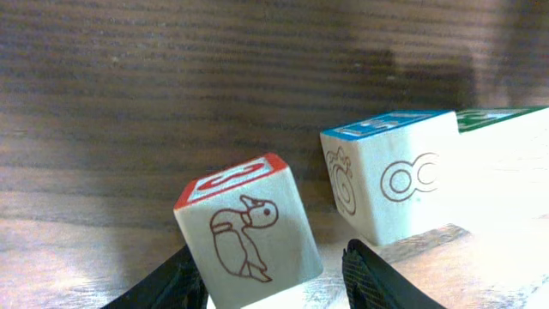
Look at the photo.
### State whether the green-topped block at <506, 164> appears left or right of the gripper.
right

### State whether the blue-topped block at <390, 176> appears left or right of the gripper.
right

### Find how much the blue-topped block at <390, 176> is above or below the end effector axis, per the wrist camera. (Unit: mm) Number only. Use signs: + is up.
35

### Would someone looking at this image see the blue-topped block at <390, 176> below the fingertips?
no

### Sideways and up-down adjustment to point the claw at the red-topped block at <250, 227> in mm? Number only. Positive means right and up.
[-5, 27]

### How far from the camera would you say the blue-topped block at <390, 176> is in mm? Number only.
73

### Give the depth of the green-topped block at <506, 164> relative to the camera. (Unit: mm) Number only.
80

